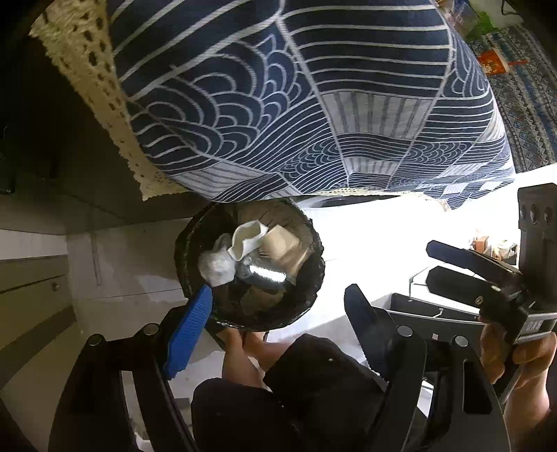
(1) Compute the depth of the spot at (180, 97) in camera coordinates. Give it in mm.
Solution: 62 mm from the camera.
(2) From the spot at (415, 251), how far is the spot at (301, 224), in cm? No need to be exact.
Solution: Roughly 136 cm in a straight line.
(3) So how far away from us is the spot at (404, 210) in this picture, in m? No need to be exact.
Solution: Depth: 1.29 m.
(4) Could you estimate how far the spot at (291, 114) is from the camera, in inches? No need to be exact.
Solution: 5 in, roughly.
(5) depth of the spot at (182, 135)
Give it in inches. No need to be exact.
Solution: It's about 3 in away.
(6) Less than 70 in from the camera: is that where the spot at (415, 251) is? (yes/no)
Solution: yes
